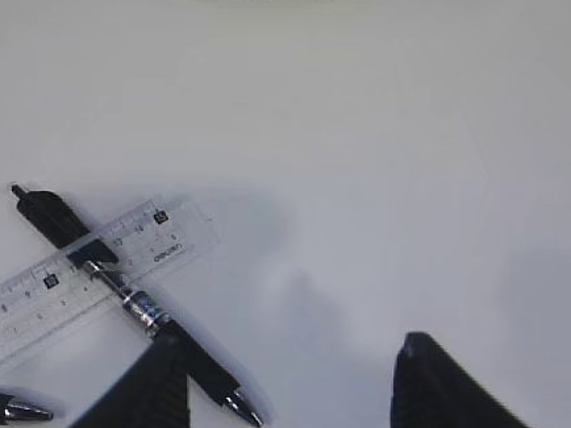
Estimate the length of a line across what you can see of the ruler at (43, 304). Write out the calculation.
Physical span: about 2.8 cm
Edges: (24, 271), (58, 330)
Span in pixels = sqrt((58 - 24)^2 + (330 - 271)^2) = 68 px
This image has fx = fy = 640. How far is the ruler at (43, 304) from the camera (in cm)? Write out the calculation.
Distance = focal length * physical span / span in pixels = 640 * 2.8 / 68 = 26.4 cm
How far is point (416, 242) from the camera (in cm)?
27.8
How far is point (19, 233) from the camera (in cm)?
27.9
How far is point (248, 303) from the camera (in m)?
0.268
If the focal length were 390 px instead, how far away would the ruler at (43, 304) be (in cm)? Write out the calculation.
Distance = focal length * physical span / span in pixels = 390 * 2.8 / 68 = 16.1 cm
